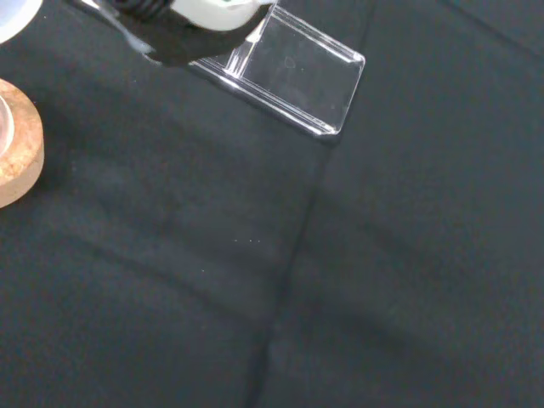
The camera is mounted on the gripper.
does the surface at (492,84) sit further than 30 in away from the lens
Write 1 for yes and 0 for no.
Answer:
0
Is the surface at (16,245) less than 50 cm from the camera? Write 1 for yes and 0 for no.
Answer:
1
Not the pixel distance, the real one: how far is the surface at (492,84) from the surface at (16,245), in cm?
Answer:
45.9 cm
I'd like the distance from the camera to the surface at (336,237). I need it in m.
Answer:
0.384 m
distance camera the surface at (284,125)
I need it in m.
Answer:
0.410 m
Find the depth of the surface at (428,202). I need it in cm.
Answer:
43.3 cm
